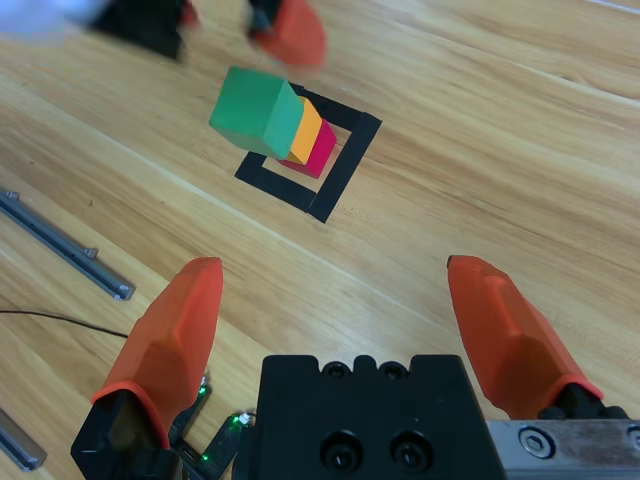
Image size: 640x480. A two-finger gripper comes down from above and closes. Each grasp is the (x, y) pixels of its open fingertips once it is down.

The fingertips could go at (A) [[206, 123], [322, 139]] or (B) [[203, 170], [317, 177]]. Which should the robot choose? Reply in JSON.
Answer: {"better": "A", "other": "slips"}

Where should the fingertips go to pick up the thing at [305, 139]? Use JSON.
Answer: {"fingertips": [[257, 181], [287, 70]]}

